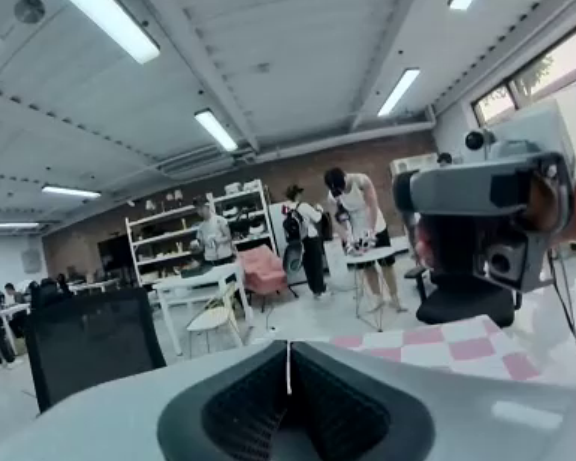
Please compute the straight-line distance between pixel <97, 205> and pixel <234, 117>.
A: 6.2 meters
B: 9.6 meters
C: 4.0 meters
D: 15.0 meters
C
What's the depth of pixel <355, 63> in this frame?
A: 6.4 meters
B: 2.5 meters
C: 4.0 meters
B
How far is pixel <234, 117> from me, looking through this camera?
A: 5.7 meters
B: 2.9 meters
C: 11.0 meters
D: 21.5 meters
B
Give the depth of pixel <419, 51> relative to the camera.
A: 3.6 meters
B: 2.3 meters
B
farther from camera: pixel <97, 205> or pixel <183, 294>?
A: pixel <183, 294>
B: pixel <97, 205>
B
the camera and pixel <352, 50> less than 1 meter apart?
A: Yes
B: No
B
